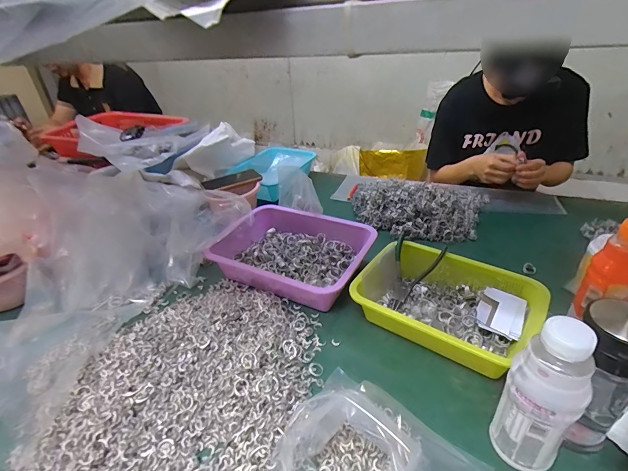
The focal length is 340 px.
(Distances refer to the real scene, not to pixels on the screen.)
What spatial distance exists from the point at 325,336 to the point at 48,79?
1456 millimetres

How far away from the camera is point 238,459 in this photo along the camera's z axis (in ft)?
1.362

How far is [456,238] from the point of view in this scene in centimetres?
77.2

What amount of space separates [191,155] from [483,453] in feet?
2.860

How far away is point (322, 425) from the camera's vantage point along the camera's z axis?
14.21 inches

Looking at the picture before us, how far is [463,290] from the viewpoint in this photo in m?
0.597

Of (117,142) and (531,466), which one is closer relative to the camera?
(531,466)

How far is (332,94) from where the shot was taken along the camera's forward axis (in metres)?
1.875

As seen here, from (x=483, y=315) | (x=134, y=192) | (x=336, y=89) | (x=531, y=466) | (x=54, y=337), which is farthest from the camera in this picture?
(x=336, y=89)

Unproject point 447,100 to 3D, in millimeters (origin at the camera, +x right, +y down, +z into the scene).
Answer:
(388, -394, 1000)

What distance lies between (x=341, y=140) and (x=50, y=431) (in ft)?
5.915

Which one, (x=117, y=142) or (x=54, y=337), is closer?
(x=54, y=337)

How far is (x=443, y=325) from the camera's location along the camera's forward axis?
0.547 meters

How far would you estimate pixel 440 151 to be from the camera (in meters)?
1.081

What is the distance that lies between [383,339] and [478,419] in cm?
17.1

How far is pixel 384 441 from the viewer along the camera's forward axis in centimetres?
33.2

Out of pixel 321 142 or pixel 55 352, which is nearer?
pixel 55 352

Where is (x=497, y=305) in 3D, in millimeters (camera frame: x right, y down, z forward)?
(289, 110, 539)

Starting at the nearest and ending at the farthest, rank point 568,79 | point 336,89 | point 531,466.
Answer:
point 531,466 < point 568,79 < point 336,89

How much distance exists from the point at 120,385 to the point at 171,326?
4.59 inches

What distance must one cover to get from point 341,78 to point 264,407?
173.6 centimetres

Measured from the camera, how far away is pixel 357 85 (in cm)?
180.2

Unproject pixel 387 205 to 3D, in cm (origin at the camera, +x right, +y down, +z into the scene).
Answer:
(17.8, -7.4, 83.4)
